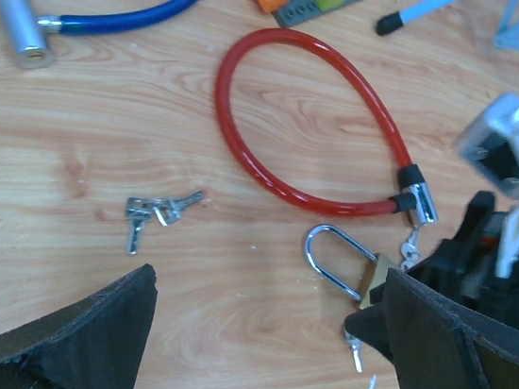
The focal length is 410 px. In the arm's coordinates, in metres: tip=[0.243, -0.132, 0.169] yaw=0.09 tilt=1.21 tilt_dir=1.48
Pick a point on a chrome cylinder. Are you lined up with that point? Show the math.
Chrome cylinder: at (33, 52)
Spot straight below the gripper: (169, 311)
Gap right in the image ≈ -0.108 m
Gap up in the image ≈ 0.162 m
Image right, in the arm's axes = (cos(yaw), sin(yaw)) = (cos(0.09), sin(0.09)) = (0.996, 0.090)
Image up, in the arm's axes = (-sin(yaw), cos(yaw)) = (-0.090, 0.996)
Move = gap right × image right + gap up × image up = -0.108 × (0.996, 0.090) + 0.162 × (-0.090, 0.996) = (-0.122, 0.152) m
New position = tip + move = (0.243, -0.132) + (-0.122, 0.152) = (0.121, 0.020) m
Length of the move = √((-0.122)² + 0.152²) = 0.195 m
Lined up (within 0.02 m)? 0.195 ≥ 0.02, so no
